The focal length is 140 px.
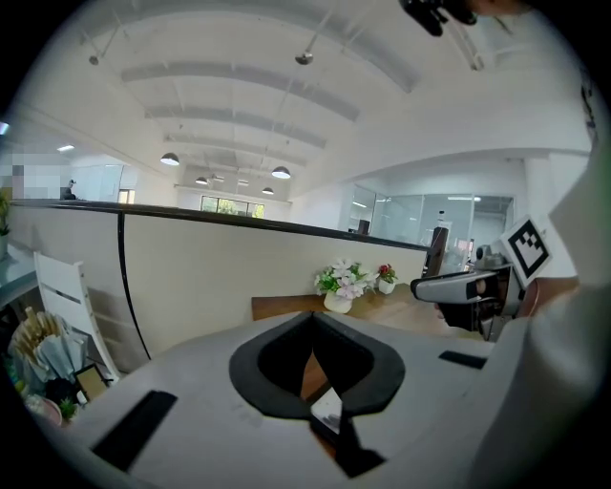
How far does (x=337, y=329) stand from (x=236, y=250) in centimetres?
44.8

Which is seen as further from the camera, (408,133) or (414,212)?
(414,212)

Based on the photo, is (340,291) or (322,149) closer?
(340,291)

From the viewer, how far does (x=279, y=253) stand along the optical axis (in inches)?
20.00

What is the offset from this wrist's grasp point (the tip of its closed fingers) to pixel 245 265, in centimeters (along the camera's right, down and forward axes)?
(-21.8, 2.7, 35.5)

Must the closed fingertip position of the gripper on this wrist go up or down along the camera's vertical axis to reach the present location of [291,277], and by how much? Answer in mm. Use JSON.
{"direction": "down", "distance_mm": 84}

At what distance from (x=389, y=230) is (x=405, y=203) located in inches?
34.98

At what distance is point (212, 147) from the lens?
3539mm

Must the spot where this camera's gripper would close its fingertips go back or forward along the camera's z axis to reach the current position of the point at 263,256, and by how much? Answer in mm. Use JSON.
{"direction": "forward", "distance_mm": 376}

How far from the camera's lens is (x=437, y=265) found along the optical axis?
127.7 cm

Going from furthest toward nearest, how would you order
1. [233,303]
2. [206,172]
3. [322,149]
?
[206,172] → [322,149] → [233,303]

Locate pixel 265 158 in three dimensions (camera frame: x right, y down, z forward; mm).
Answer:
(-1369, -2763, 4259)

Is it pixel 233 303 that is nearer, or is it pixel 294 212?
pixel 233 303

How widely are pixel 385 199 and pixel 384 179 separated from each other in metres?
0.88

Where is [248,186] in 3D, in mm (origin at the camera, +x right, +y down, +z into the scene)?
(-2206, -2070, 4994)

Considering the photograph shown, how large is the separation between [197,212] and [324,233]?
1.554ft

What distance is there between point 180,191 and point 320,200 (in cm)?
488.1

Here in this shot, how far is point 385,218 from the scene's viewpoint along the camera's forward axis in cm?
400.0

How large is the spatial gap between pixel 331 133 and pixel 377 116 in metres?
1.30

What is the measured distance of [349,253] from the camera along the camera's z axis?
2.104 feet

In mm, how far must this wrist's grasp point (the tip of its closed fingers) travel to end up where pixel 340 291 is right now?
349

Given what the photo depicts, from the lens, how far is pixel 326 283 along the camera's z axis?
0.45 meters

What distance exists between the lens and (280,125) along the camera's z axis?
2.94 m

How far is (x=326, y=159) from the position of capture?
3651mm

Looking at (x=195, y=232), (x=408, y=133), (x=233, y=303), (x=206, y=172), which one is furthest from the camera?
(x=206, y=172)

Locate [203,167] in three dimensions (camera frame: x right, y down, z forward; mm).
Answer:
(-3770, -2701, 4228)

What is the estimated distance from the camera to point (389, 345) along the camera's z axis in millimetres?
54
